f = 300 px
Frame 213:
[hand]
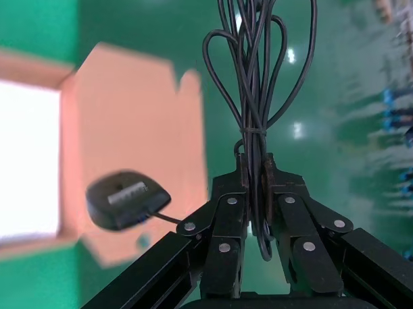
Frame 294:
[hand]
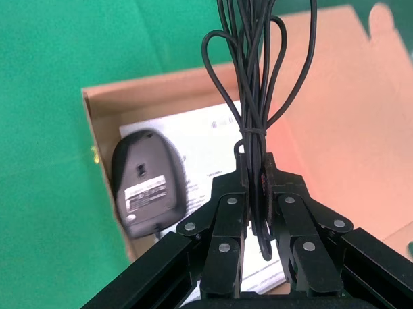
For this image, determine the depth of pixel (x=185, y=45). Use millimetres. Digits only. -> 343
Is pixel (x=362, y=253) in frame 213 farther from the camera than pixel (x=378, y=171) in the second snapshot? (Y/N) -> N
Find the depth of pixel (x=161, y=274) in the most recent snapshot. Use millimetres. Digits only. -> 83
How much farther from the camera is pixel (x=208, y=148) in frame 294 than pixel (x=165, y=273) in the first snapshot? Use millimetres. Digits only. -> 222
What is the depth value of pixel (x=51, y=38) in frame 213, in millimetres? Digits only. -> 470
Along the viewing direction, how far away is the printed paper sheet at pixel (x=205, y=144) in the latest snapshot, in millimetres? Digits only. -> 307
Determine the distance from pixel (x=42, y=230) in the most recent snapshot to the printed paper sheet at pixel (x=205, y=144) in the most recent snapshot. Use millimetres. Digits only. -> 160
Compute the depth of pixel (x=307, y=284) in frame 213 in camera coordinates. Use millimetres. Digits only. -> 73
